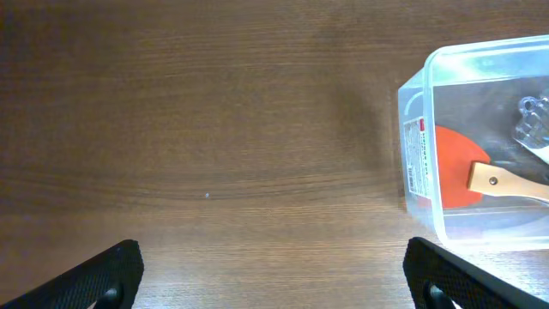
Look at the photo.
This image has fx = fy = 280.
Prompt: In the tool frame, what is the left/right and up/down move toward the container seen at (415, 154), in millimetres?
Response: The gripper should go 146 millimetres to the right and 55 millimetres down.

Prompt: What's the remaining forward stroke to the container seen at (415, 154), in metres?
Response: 0.190 metres more.

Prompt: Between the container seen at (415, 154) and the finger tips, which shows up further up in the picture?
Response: In the picture, the container seen at (415, 154) appears further up.

